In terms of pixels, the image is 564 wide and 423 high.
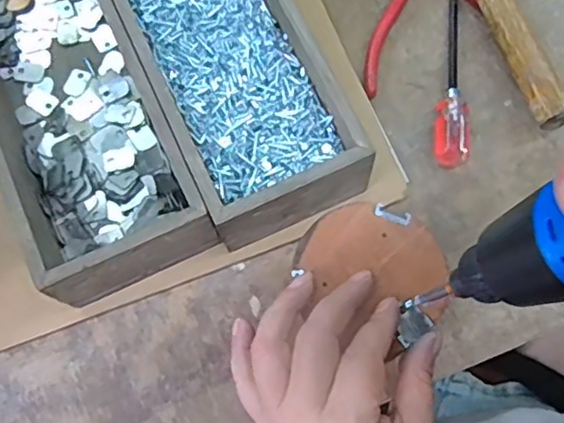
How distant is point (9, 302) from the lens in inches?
15.42

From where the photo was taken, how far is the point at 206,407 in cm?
37.9

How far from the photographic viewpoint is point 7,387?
0.387 metres

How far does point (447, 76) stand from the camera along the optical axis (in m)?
0.438

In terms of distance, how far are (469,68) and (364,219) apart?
198 mm

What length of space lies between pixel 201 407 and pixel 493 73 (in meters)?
0.310

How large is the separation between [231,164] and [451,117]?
155 mm

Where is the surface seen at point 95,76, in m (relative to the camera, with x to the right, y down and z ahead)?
(-0.129, -0.092, 0.435)

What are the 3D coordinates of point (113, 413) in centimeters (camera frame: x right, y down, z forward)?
(-10.6, 12.7, 37.9)

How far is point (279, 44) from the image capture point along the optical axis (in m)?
0.401

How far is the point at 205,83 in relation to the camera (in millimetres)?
401

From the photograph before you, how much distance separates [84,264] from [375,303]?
6.21 inches

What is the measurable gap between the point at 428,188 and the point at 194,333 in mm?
185

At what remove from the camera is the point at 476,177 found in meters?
0.419

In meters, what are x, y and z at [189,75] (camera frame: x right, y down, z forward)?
(-0.060, -0.088, 0.406)

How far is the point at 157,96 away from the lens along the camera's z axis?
36.4 cm

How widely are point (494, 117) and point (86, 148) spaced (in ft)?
0.925

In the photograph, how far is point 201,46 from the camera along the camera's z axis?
416mm
